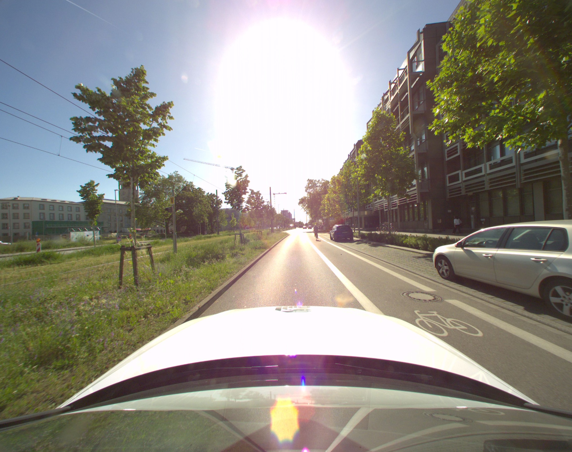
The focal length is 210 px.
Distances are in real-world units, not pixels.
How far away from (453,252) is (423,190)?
19305 millimetres

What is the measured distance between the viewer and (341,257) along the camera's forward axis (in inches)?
426

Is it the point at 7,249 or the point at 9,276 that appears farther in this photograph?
the point at 7,249

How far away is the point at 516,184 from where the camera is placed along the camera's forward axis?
14.1m

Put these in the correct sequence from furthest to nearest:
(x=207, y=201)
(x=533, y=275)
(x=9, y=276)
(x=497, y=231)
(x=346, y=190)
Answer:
1. (x=207, y=201)
2. (x=346, y=190)
3. (x=9, y=276)
4. (x=497, y=231)
5. (x=533, y=275)

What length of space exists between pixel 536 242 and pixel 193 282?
24.1 ft

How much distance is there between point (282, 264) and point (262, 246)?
596cm

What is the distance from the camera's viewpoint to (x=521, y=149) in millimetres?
6090

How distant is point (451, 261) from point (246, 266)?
6.46 m

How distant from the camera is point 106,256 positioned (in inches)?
576

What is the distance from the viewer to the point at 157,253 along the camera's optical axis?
15.1 metres

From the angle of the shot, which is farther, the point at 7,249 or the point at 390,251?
the point at 7,249

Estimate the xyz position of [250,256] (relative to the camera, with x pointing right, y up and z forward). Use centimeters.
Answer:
(-198, -157, 1070)

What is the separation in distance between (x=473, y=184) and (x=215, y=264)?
22377mm

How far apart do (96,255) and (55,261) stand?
268 cm

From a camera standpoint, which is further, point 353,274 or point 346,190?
point 346,190

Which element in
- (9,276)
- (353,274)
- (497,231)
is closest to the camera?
(497,231)

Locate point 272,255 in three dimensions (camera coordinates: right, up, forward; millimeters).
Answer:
(-997, -1722, 12155)

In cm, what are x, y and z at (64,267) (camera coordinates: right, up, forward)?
(-1004, -189, 953)

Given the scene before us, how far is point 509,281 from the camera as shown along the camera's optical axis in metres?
4.06

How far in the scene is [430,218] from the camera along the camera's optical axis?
857 inches

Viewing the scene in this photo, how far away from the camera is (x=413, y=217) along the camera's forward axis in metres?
25.3

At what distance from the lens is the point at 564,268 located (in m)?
3.25
